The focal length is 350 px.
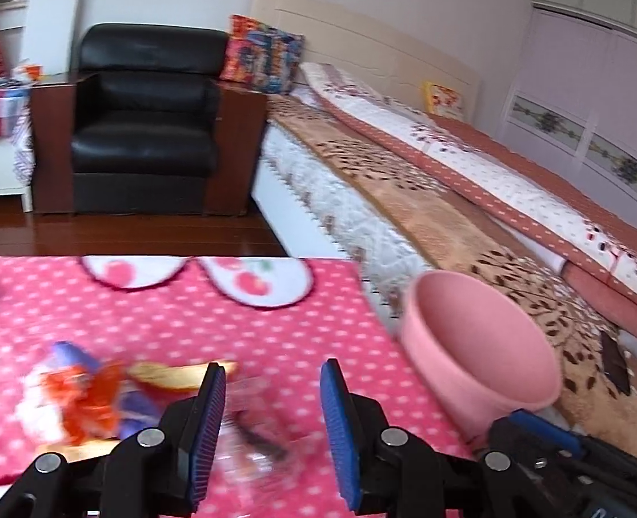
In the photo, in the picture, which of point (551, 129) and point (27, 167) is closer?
point (27, 167)

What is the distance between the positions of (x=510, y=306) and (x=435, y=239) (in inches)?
8.76

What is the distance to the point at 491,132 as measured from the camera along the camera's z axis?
2.704m

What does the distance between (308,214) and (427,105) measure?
1.584 metres

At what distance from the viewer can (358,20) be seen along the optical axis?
5.627 ft

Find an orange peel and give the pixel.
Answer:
[179, 376]

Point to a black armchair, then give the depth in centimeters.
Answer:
(145, 133), 113.5 centimeters

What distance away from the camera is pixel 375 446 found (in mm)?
77

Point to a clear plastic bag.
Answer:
[260, 435]

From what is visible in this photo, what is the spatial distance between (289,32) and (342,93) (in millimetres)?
633

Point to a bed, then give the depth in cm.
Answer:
(470, 212), 77.8 cm

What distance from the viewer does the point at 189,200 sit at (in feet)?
4.345

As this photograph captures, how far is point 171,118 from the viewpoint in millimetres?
1324

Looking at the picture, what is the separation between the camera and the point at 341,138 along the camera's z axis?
1.071 m

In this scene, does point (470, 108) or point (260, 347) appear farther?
point (470, 108)

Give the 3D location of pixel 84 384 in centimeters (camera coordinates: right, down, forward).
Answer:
(-12.4, 6.7, 15.0)

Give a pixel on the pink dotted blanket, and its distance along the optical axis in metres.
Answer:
(282, 315), 0.330 metres

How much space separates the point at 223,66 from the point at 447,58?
157.4cm

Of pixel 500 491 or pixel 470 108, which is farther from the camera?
pixel 470 108

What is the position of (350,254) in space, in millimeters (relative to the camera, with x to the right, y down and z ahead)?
(78, -12, 856)

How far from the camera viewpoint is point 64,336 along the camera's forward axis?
221 mm

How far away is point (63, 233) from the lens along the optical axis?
3.456 ft
